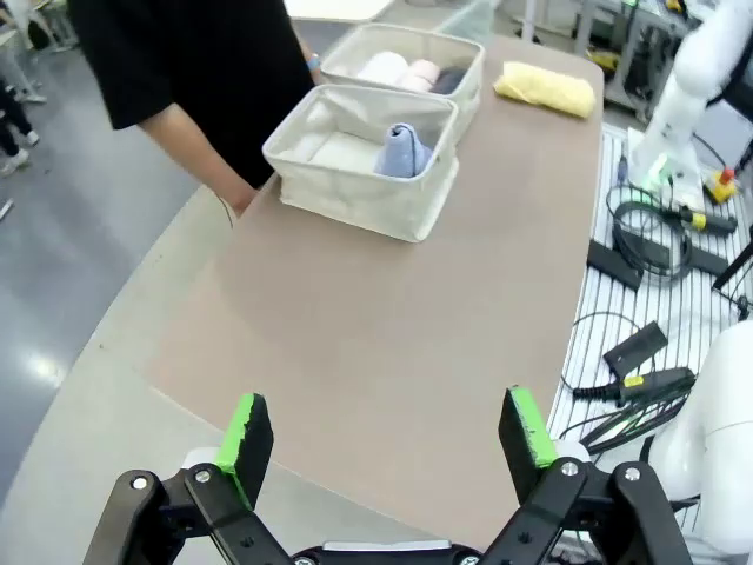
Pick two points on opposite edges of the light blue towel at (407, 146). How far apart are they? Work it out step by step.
Real span: about 7.0 cm
Endpoints: (396, 176), (414, 130)
Span in pixels = sqrt((414 - 396)^2 + (176 - 130)^2) = 49 px
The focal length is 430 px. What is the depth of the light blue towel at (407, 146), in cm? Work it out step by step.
Depth = focal length * real span / span in pixels = 430 * 7.0 / 49 = 61.4 cm
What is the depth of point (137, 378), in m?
1.521
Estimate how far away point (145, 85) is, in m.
0.578
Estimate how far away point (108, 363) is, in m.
1.557
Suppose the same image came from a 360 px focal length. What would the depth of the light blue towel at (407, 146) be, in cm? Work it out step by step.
Depth = focal length * real span / span in pixels = 360 * 7.0 / 49 = 51.4 cm
